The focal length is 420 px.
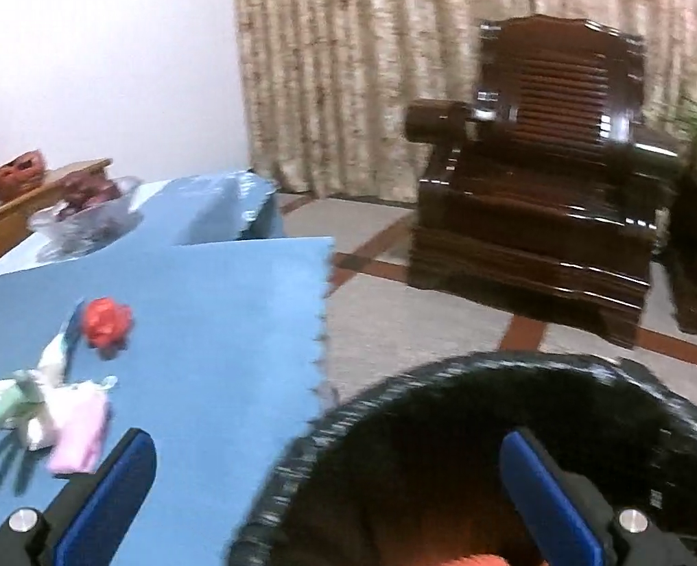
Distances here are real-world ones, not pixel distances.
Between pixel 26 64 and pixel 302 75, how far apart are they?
150.9 centimetres

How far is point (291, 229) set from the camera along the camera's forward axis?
81.00 inches

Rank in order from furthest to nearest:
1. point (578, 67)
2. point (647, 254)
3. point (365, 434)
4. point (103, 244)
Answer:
point (578, 67) → point (647, 254) → point (103, 244) → point (365, 434)

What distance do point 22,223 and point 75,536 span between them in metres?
1.612

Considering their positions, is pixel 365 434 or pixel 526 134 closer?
pixel 365 434

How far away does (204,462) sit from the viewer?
281mm

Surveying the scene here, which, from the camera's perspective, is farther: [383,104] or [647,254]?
[383,104]

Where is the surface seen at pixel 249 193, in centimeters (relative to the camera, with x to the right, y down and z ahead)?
(-26.4, -24.4, 109.4)

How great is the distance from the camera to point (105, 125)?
1753 millimetres

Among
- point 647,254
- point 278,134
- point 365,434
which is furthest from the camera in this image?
point 278,134

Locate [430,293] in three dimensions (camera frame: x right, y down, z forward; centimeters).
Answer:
(28.0, 3.5, 142.2)

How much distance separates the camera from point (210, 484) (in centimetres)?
26.3

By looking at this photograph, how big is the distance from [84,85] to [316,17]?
1.274 meters

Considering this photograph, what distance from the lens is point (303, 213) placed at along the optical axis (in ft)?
7.368

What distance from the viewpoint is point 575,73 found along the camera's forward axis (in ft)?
4.457

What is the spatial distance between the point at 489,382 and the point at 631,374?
0.115 metres

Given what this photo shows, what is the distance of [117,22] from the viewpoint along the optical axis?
5.317 ft

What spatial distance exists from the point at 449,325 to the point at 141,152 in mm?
1790

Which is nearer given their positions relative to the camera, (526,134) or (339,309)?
(339,309)

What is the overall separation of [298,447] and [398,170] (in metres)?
2.122

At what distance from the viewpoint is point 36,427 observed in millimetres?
267

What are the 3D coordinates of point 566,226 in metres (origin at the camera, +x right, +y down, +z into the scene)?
(0.616, -0.170, 1.073)

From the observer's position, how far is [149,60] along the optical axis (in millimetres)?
1855
